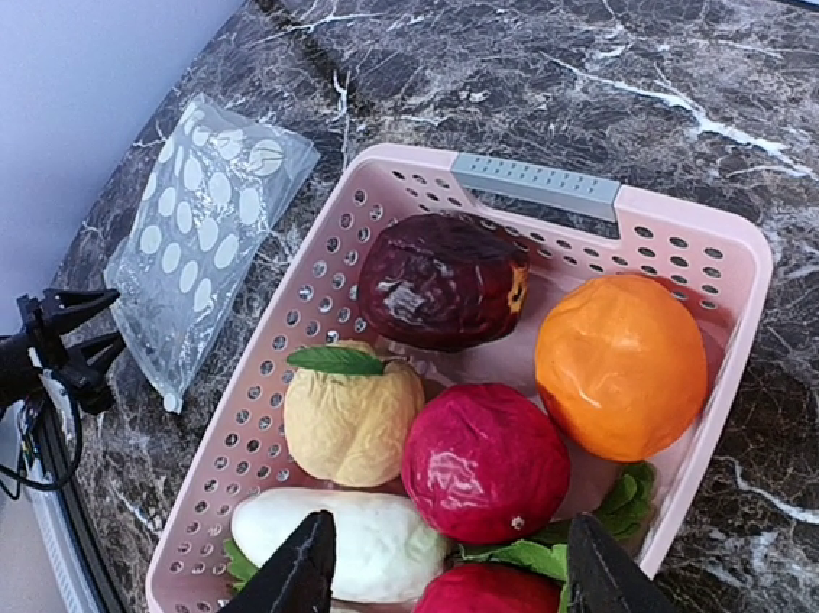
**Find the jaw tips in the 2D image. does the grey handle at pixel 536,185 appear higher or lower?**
Higher.

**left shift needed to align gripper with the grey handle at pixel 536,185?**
No.

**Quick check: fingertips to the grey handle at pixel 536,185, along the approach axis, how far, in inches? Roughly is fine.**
5 inches.

